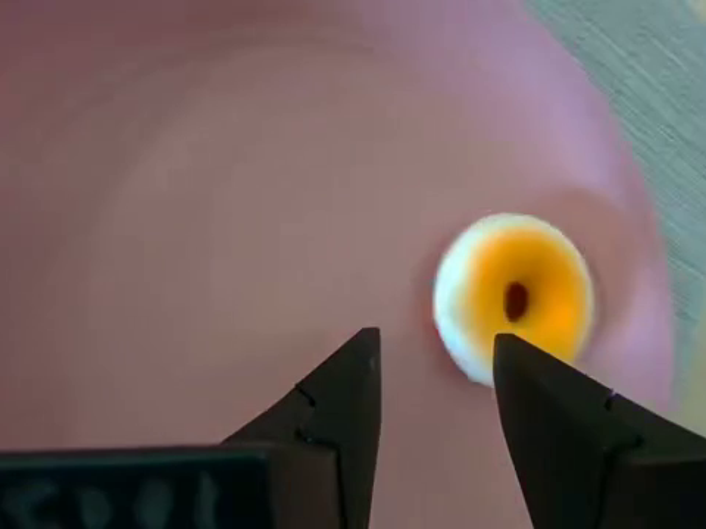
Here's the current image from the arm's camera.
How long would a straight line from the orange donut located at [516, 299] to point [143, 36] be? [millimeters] around 129 mm
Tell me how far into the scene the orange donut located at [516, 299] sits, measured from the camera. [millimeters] around 146 mm
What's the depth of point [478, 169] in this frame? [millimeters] around 158 mm
